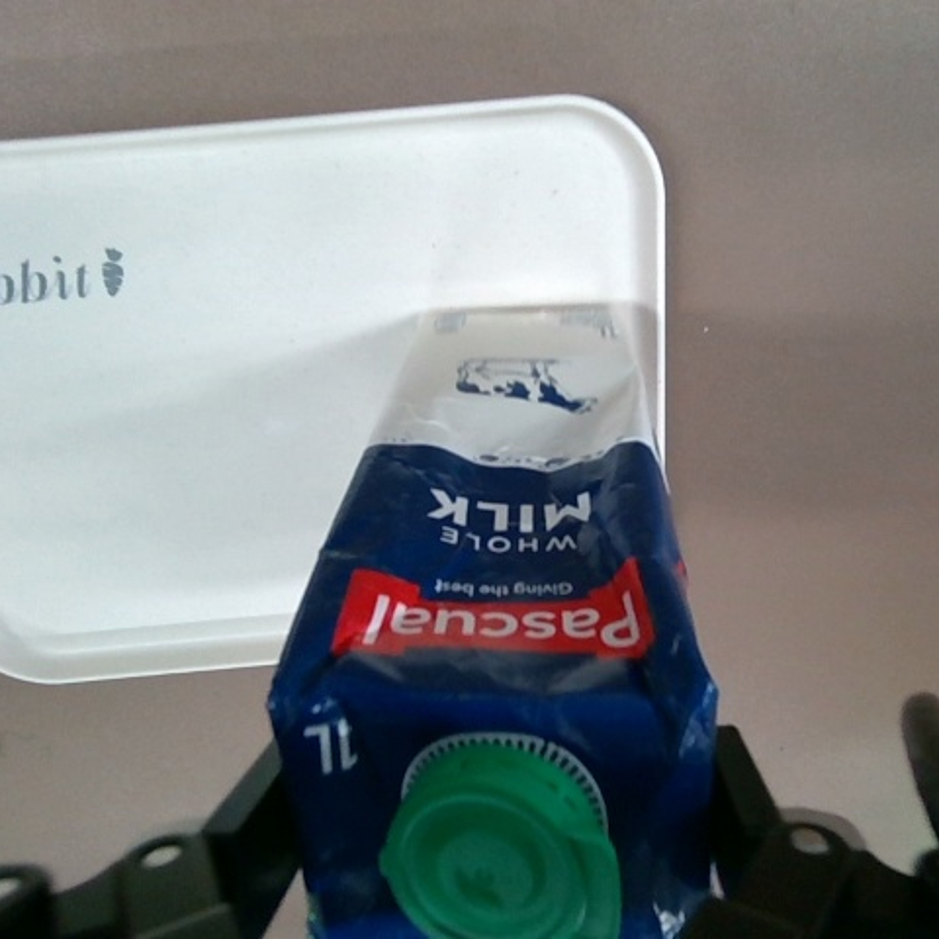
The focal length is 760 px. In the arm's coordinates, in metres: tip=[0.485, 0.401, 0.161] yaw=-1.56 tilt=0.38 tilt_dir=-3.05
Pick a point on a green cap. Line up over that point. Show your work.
Green cap: at (499, 851)
Where the gripper would land: (513, 435)
Offset right in the image ≈ 0.000 m
Offset up in the image ≈ 0.027 m (as if seen from straight overhead; perspective puts the point's pixel below the landing spot)
Image right, in the arm's axes = (cos(yaw), sin(yaw)) = (cos(-1.56), sin(-1.56)) = (0.011, -1.000)
Image up, in the arm's axes = (-sin(yaw), cos(yaw)) = (1.000, 0.011)
Move = offset right · image right + offset up · image up = 0.000 · (0.011, -1.000) + 0.027 · (1.000, 0.011) = (0.027, 0.000) m
New position = tip + move = (0.485, 0.401) + (0.027, 0.000) = (0.512, 0.401) m
Length of the move = √(0.027² + 0.000²) = 0.027 m
Lined up to begin with (within 0.02 m)? 0.027 ≥ 0.02, so no
